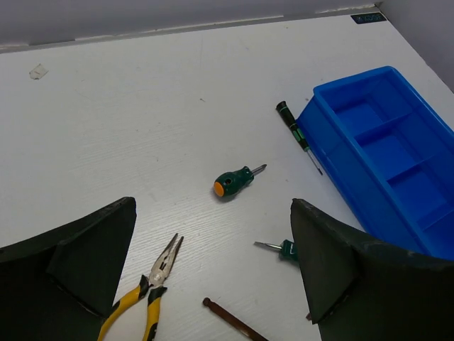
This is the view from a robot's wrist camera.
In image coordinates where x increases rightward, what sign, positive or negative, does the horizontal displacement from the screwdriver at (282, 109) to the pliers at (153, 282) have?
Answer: negative
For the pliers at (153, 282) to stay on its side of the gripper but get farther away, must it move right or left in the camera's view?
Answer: left
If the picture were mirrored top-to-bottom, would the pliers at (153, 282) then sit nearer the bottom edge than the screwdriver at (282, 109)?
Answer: no
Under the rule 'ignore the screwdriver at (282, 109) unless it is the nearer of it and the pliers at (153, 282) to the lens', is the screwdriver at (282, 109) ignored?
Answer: yes
